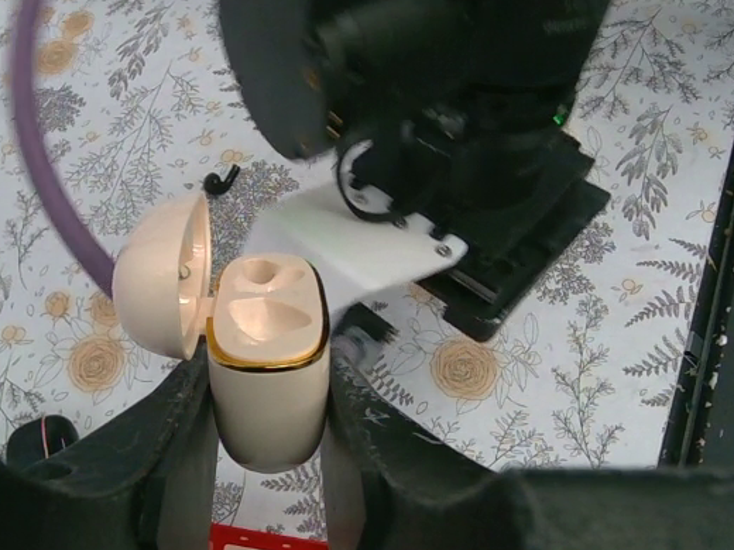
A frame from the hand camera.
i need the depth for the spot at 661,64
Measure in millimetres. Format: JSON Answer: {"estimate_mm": 475}
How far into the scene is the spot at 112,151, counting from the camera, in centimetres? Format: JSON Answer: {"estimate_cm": 45.3}
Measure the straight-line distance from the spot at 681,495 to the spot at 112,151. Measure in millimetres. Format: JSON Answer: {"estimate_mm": 483}
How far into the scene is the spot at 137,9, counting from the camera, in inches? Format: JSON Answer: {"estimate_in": 20.3}
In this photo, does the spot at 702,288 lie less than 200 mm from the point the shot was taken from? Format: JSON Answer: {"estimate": false}
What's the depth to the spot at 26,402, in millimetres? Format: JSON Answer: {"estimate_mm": 371}
